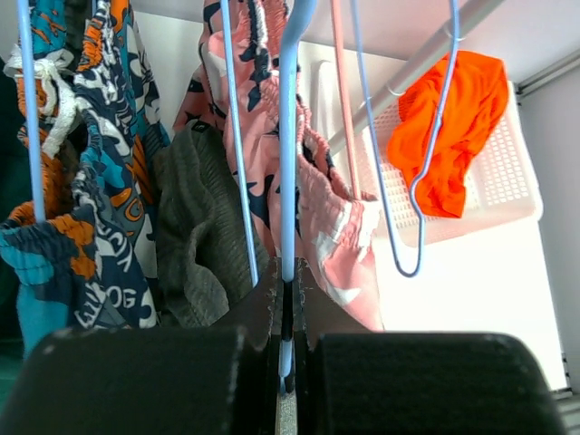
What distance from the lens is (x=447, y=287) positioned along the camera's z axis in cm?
67.8

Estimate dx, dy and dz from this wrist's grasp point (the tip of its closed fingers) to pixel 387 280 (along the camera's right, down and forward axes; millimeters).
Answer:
(178, 103, 488)

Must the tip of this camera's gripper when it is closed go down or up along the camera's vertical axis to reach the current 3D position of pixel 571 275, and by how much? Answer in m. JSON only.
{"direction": "down", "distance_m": 0.122}

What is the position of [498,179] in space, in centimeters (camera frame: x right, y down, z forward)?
(42.7, -6.9, 71.4)

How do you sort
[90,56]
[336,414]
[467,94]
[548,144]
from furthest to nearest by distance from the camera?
[548,144], [467,94], [90,56], [336,414]

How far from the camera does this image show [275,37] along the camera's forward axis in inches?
12.25

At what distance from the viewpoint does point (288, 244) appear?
12.8cm

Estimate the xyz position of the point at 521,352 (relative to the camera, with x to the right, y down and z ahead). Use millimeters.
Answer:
(22, 13, 32)

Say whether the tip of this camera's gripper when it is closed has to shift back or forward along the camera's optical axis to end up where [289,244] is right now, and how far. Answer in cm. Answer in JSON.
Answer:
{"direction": "back", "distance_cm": 2.2}

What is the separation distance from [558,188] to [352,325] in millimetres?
957

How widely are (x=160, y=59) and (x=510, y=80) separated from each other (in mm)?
812

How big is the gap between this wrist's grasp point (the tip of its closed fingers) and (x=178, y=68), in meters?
0.519

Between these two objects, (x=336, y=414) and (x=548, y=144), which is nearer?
(x=336, y=414)

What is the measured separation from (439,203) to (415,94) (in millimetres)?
224

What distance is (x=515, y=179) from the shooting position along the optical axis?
688 millimetres

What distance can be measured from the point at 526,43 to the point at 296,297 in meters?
0.876

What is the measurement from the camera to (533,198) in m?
0.662

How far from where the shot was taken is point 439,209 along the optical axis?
26.63 inches

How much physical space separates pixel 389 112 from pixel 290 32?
55.3 cm

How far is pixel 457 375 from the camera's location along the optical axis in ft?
0.099

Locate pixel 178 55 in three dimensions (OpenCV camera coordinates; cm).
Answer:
(-18.1, -25.6, 57.1)

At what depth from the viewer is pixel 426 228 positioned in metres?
0.682

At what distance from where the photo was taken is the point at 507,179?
699 mm

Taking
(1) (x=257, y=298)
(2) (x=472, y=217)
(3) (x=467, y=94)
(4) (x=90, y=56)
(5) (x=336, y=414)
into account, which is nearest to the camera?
(5) (x=336, y=414)

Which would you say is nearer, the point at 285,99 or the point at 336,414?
the point at 336,414

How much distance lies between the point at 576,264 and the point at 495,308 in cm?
24.4

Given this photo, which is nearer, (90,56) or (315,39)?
(90,56)
